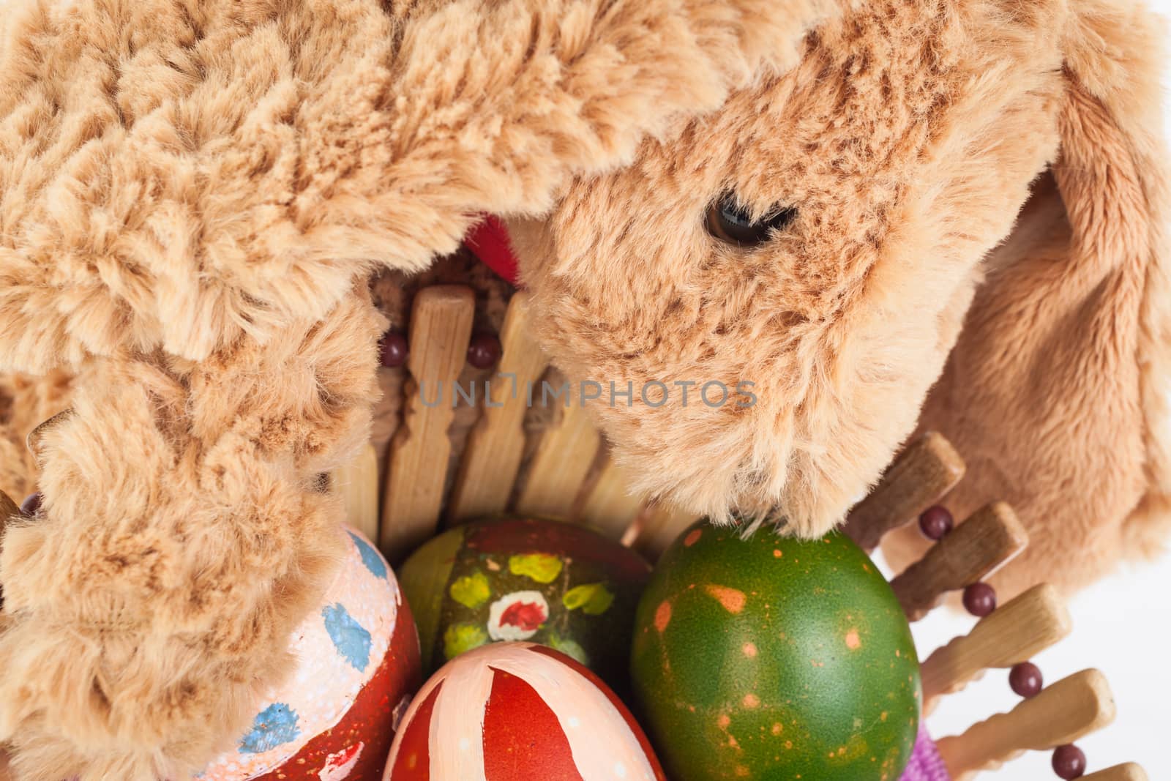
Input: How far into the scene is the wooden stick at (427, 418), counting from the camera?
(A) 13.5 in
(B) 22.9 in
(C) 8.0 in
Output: (C) 8.0 in
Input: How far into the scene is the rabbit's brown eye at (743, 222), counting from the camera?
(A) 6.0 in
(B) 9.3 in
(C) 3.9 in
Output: (A) 6.0 in
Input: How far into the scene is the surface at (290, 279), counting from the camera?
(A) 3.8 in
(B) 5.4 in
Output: (B) 5.4 in
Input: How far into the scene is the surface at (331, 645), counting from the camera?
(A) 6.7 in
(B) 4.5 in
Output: (A) 6.7 in
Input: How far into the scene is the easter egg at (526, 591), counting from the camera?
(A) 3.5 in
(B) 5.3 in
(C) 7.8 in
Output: (C) 7.8 in
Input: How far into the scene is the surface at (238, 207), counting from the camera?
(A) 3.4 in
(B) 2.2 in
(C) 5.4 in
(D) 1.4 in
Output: (C) 5.4 in
